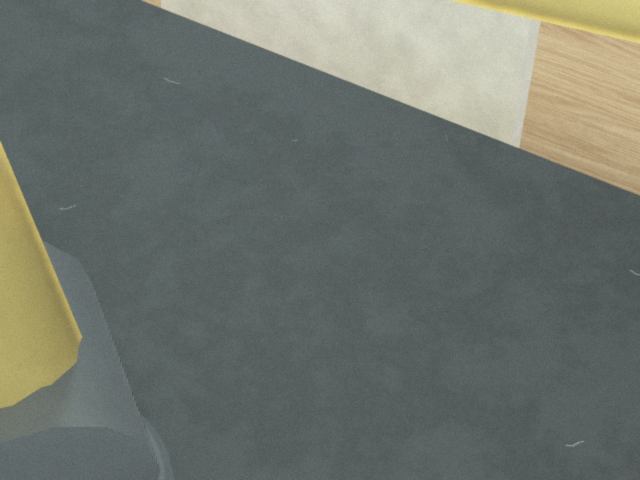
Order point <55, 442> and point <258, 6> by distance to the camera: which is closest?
Point <55, 442> is nearer.
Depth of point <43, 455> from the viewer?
Approximately 52.4cm.
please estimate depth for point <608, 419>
It's 70.4cm away.
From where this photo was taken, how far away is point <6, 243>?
Close to 47.9cm.
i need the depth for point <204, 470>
Roughly 67.7cm from the viewpoint.
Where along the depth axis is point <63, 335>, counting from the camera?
It's roughly 53.2cm from the lens.
